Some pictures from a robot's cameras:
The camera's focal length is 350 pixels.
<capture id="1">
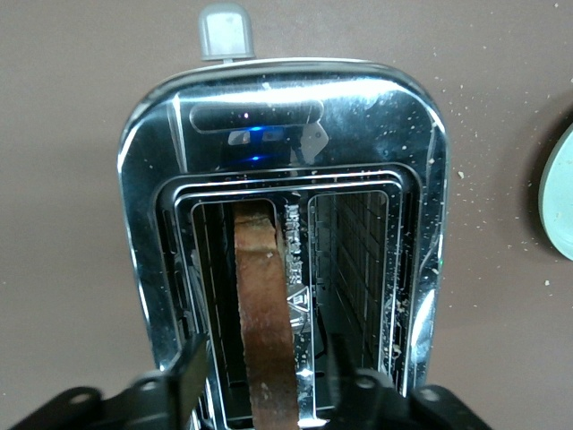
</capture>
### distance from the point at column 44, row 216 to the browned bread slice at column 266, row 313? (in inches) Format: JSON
{"estimate_in": 12}

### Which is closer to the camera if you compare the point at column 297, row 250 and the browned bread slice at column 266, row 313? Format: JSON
{"estimate": "browned bread slice at column 266, row 313"}

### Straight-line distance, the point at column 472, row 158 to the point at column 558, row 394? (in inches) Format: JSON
{"estimate_in": 15}

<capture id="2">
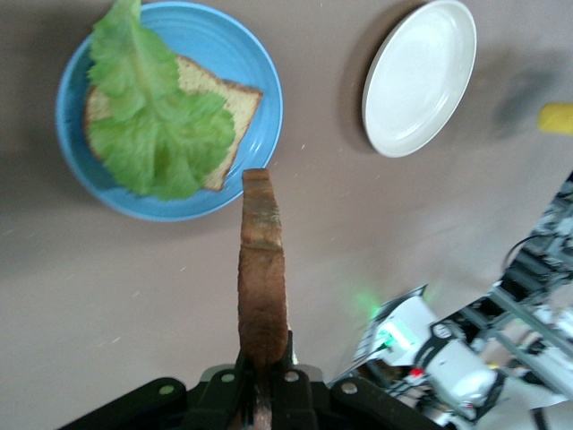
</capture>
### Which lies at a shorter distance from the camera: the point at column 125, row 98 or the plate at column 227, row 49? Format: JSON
{"estimate": "point at column 125, row 98"}

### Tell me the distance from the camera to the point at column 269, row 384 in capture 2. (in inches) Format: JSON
{"estimate_in": 5}

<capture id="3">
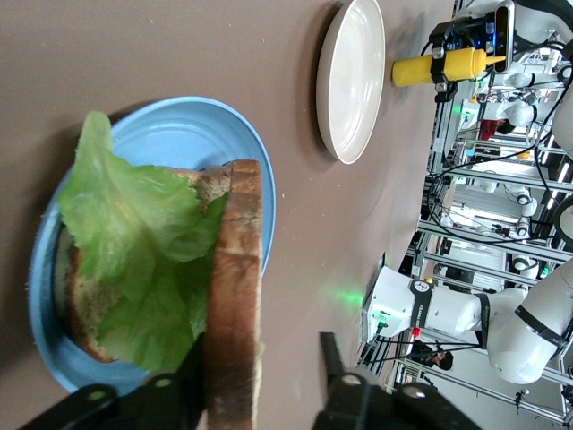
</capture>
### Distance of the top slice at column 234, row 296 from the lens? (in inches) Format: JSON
{"estimate_in": 5}

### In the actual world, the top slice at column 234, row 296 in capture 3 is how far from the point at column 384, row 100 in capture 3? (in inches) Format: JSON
{"estimate_in": 24}

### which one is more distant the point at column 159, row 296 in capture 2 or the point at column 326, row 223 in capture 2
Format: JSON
{"estimate": "point at column 326, row 223 in capture 2"}

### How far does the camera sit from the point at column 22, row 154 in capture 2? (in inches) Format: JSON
{"estimate_in": 11}

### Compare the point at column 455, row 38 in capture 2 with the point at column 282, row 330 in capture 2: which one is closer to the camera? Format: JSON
{"estimate": "point at column 282, row 330 in capture 2"}

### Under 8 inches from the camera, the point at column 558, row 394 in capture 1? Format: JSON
{"estimate": false}

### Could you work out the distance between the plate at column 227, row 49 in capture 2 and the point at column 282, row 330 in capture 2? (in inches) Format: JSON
{"estimate_in": 11}

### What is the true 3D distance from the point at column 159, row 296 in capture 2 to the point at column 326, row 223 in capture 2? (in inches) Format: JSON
{"estimate_in": 10}

